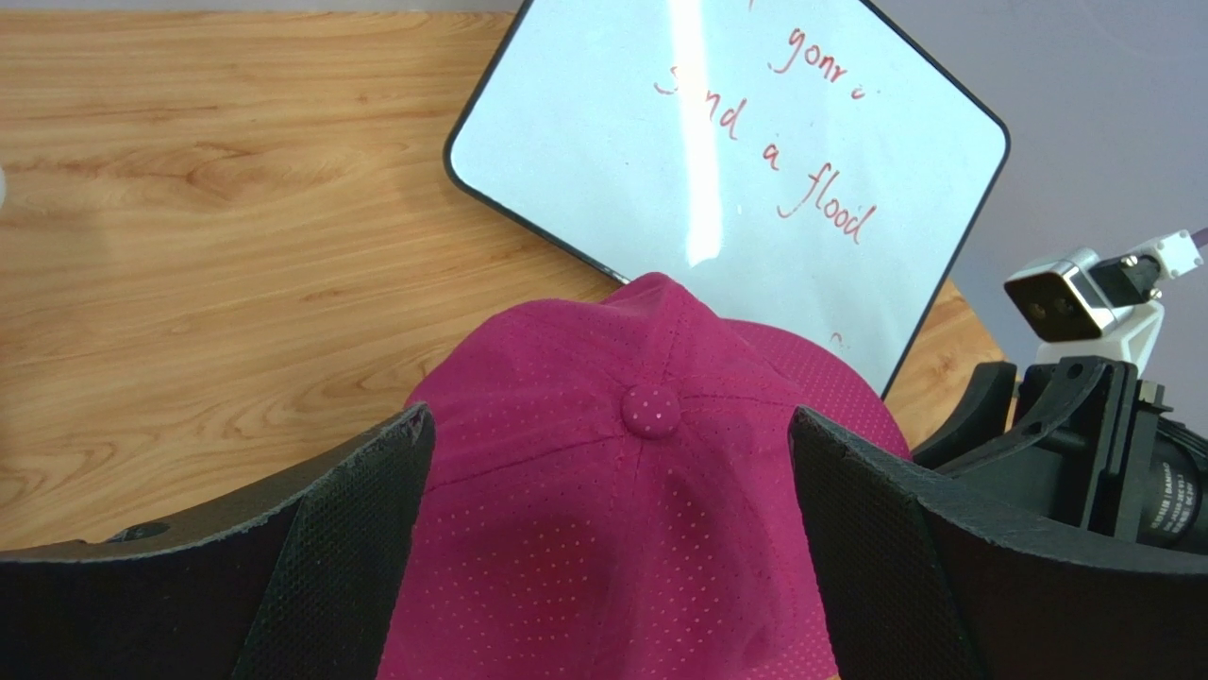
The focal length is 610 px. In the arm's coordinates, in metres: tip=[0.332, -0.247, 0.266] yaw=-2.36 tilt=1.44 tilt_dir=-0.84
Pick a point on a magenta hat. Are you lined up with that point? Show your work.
Magenta hat: pixel (610, 563)
Going straight down, the gripper lands at: (582, 451)
Offset right in the image ~ 0.011 m
Offset up in the image ~ -0.027 m
Image right, in the arm's axes = (cos(yaw), sin(yaw)) = (cos(-2.36), sin(-2.36)) = (-0.710, -0.704)
Image up, in the arm's axes = (-sin(yaw), cos(yaw)) = (0.704, -0.710)
Move = offset right * image right + offset up * image up = 0.011 * (-0.710, -0.704) + (-0.027) * (0.704, -0.710) = (-0.027, 0.011) m
New position = tip + move = (0.332, -0.247) + (-0.027, 0.011) = (0.305, -0.236) m
Distance to move = sqrt((-0.027)**2 + 0.011**2) = 0.029 m
Lined up (within 0.02 m)? 0.029 >= 0.02, so no
